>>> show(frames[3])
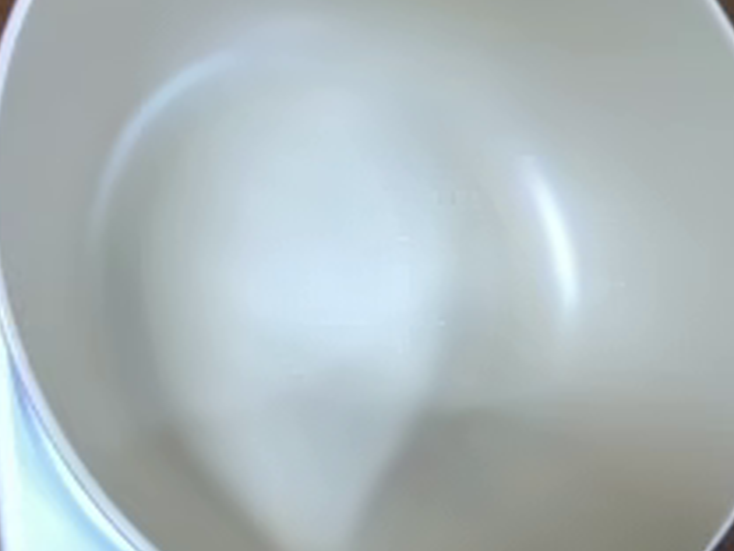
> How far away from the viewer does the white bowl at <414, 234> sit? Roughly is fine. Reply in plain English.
The white bowl at <414, 234> sits about 280 mm away.
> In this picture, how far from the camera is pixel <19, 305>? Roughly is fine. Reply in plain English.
Its depth is about 187 mm.
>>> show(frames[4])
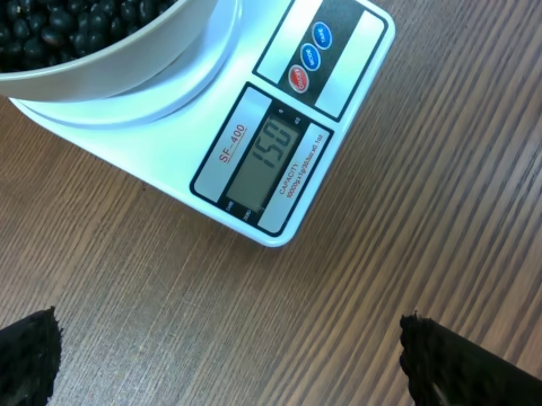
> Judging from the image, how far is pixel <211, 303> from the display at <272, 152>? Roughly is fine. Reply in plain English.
93 mm
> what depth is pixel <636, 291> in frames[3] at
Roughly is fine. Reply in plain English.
Pixel <636, 291> in frames[3] sits about 278 mm away.
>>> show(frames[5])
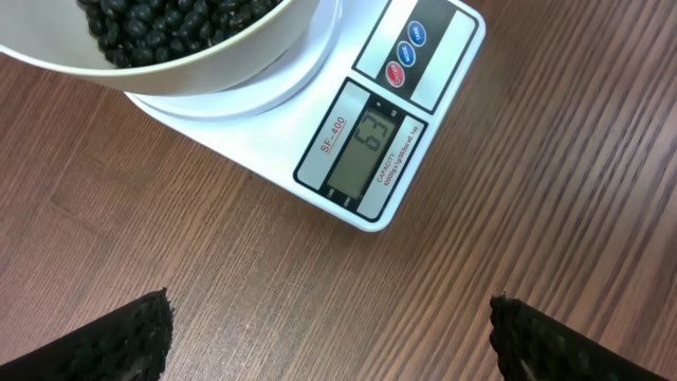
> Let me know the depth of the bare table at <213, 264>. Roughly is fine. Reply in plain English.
The bare table at <213, 264> sits about 212 mm away.
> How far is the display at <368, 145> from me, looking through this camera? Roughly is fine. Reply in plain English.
The display at <368, 145> sits about 199 mm away.
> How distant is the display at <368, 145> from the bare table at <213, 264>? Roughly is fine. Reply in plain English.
~120 mm
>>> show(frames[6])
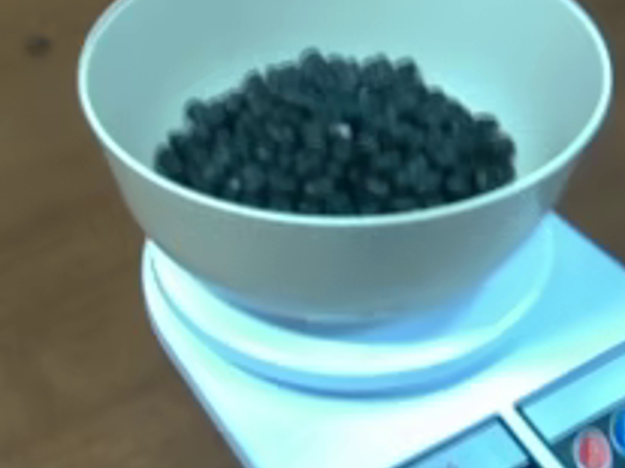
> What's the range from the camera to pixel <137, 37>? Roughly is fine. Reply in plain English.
Roughly 347 mm.
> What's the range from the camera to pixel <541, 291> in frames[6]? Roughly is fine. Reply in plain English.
347 mm or so.
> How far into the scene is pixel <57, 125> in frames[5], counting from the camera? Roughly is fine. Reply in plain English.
Somewhere near 220 mm.
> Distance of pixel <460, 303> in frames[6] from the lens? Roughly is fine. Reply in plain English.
Somewhere near 322 mm.
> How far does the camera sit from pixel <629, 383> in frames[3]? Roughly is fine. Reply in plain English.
It's about 271 mm away.
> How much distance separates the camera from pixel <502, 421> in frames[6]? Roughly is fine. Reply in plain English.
313 mm or so.
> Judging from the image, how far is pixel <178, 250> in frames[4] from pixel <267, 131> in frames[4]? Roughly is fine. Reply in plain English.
85 mm or so.
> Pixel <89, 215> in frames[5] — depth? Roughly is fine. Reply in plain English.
215 mm or so.
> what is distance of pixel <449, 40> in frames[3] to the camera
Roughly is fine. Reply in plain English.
Somewhere near 282 mm.
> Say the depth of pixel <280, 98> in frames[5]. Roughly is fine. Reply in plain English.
Close to 188 mm.
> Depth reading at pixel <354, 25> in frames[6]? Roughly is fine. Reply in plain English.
392 mm or so.
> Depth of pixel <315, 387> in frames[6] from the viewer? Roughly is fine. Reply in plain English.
Close to 318 mm.
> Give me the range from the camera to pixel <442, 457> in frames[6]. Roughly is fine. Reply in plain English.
Depth: 302 mm.
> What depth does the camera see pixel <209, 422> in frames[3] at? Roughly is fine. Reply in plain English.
It's about 252 mm away.
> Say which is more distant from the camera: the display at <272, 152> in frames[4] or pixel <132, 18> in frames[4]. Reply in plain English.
I'd go with the display at <272, 152> in frames[4].
